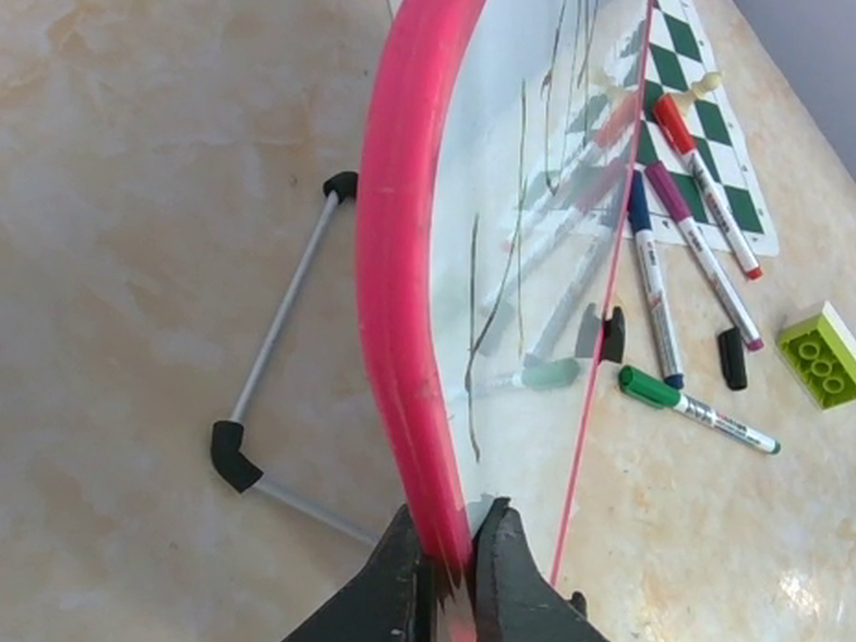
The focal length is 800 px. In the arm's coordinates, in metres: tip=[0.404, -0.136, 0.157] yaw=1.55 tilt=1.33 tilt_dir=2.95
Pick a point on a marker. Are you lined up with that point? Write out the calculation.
Marker: pixel (659, 176)
Where the gripper would land if it went straight down: (205, 630)
Offset right in the image ≈ 0.260 m
Offset up in the image ≈ 0.311 m
Image right, in the arm's axes = (cos(yaw), sin(yaw)) = (cos(1.55), sin(1.55)) = (0.021, 1.000)
Image up, in the arm's axes = (-sin(yaw), cos(yaw)) = (-1.000, 0.021)
Move = offset right · image right + offset up · image up = 0.260 · (0.021, 1.000) + 0.311 · (-1.000, 0.021) = (-0.306, 0.267) m
New position = tip + move = (0.404, -0.136) + (-0.306, 0.267) = (0.098, 0.131) m
Length of the move = √((-0.306)² + 0.267²) = 0.406 m
Lined up (within 0.02 m)? 0.406 ≥ 0.02, so no
